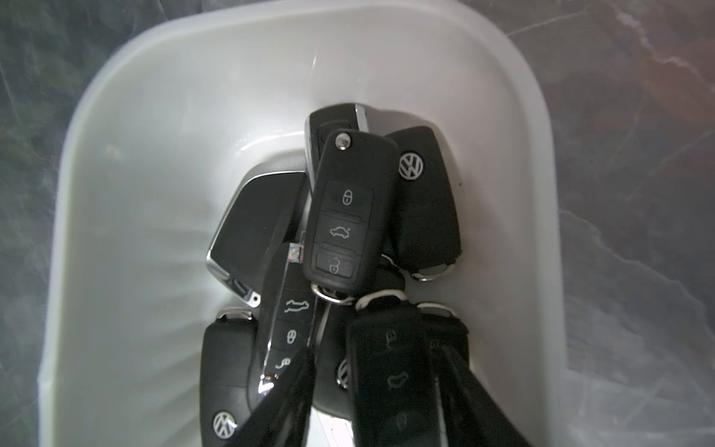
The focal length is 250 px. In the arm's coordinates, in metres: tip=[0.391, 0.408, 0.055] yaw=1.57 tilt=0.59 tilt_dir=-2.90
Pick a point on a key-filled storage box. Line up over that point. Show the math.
Key-filled storage box: at (194, 107)
Where the gripper would land: (367, 361)
Offset right in the image: about -0.076 m
Offset up in the image: about 0.097 m
Image right, in the arm's axes = (cos(yaw), sin(yaw)) = (cos(1.57), sin(1.57)) = (0.001, 1.000)
Image up, in the arm's axes = (-sin(yaw), cos(yaw)) = (-1.000, 0.001)
Move = offset right * image right + offset up * image up = -0.076 * (0.001, 1.000) + 0.097 * (-1.000, 0.001) = (-0.097, -0.076) m
Goal = tip + move = (0.391, 0.408) + (-0.097, -0.076) = (0.294, 0.332) m
Distance to move = sqrt((-0.097)^2 + (-0.076)^2) = 0.123 m
Lined up before the move (within 0.02 m)? 0.123 >= 0.02, so no
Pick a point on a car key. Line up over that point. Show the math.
Car key: at (425, 225)
Where the gripper would land: (367, 361)
Offset right in the image: about 0.024 m
Offset up in the image: about 0.049 m
Image right, in the arm's axes = (cos(yaw), sin(yaw)) = (cos(1.57), sin(1.57)) = (0.001, 1.000)
Image up, in the arm's axes = (-sin(yaw), cos(yaw)) = (-1.000, 0.001)
Move = offset right * image right + offset up * image up = 0.024 * (0.001, 1.000) + 0.049 * (-1.000, 0.001) = (-0.049, 0.024) m
Goal = tip + move = (0.391, 0.408) + (-0.049, 0.024) = (0.342, 0.432) m
Distance to move = sqrt((-0.049)^2 + 0.024^2) = 0.055 m
Lined up before the move (within 0.02 m)? 0.055 >= 0.02, so no
